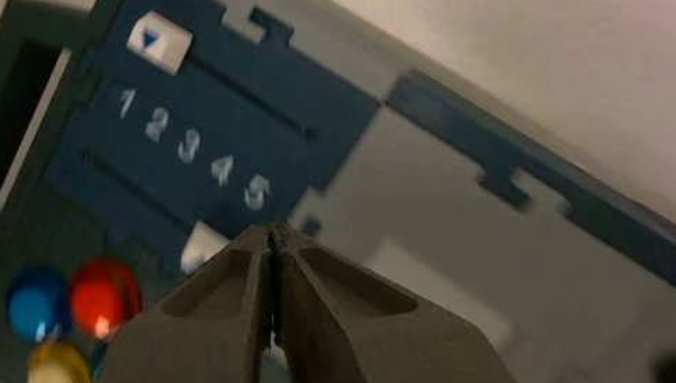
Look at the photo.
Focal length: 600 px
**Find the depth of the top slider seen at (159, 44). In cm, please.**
20.4 centimetres

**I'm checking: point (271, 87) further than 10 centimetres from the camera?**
yes

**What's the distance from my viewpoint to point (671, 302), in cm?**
19.5 centimetres

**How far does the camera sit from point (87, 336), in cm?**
24.1 centimetres

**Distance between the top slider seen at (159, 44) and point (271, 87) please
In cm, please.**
4.5 centimetres

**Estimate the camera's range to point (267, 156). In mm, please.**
208 millimetres

